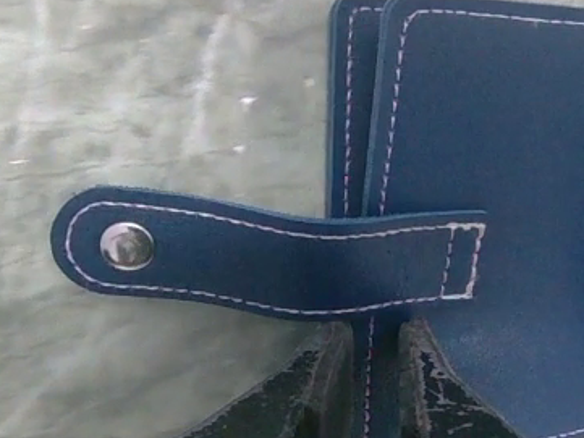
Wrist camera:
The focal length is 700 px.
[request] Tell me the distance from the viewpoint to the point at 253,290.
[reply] Around 0.137 m
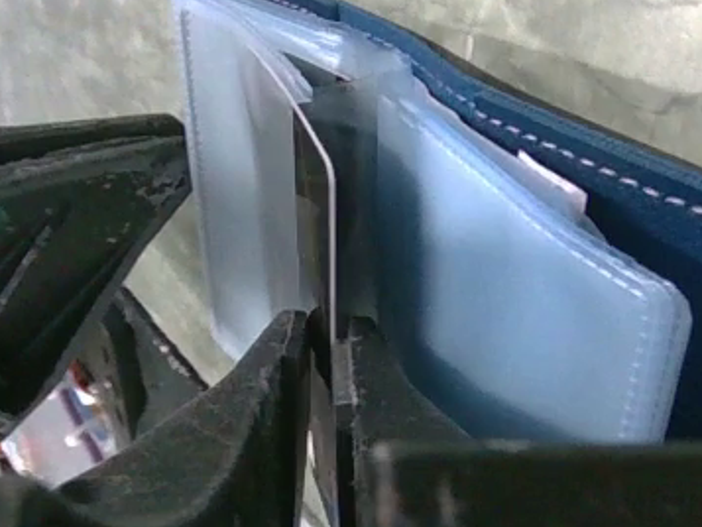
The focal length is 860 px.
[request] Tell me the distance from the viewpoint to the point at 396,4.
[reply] Around 0.137 m
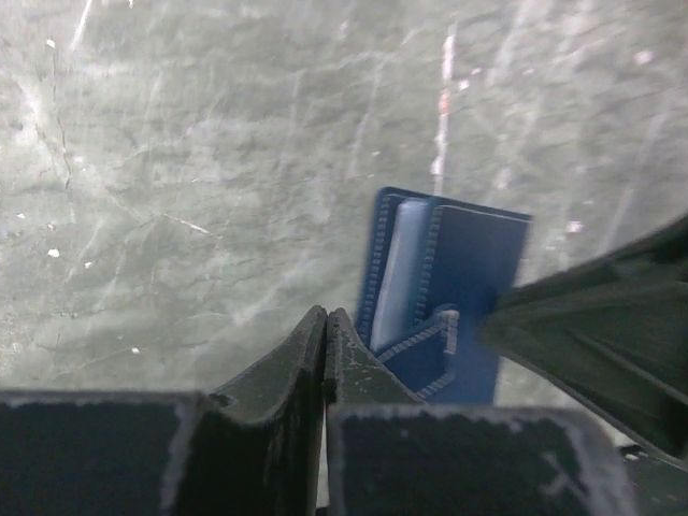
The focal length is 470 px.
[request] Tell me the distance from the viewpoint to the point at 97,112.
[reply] Around 0.157 m
